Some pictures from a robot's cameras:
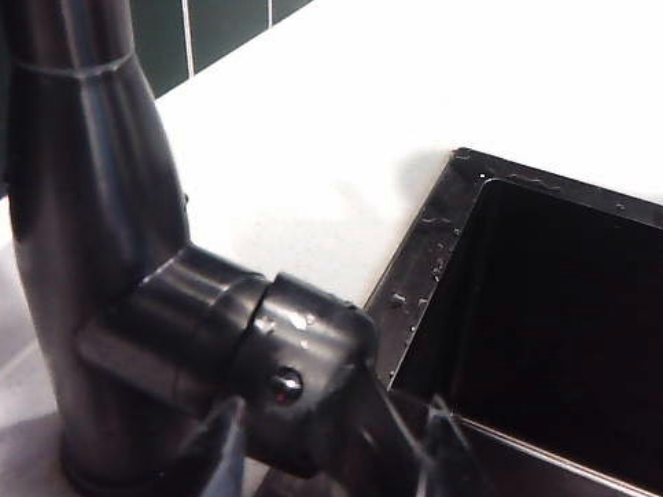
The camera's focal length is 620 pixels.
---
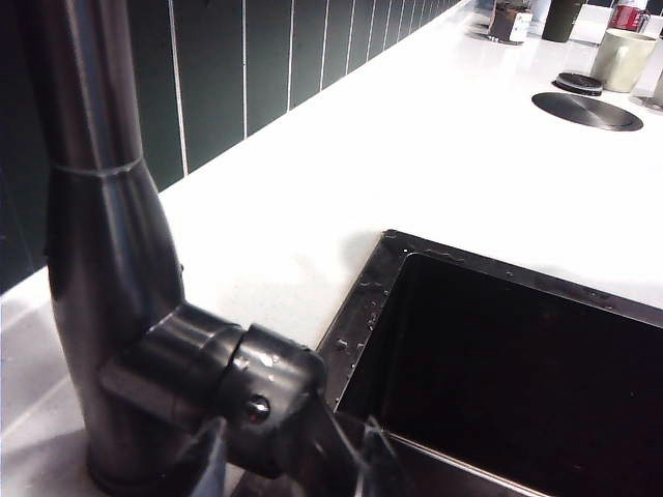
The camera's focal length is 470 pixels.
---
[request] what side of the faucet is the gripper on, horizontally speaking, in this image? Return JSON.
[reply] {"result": "right"}
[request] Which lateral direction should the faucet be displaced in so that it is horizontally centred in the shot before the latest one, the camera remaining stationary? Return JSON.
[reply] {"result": "right"}
